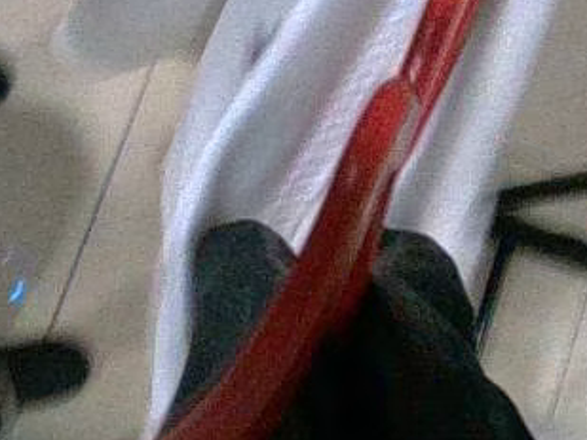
Tell me the distance from the viewpoint to the point at (576, 220). I need it in millimetres.
892mm
distance from camera to the point at (73, 173)? I need it in millimetres.
747mm
So how far is the point at (373, 368) from the point at (576, 220)? I need it in millimetres.
882mm
For this image, is the point at (367, 74) less than 130mm away from the camera? Yes or no?
yes
Checking: how far is the point at (50, 253) from my camera right now? I need it in millimetres.
735mm
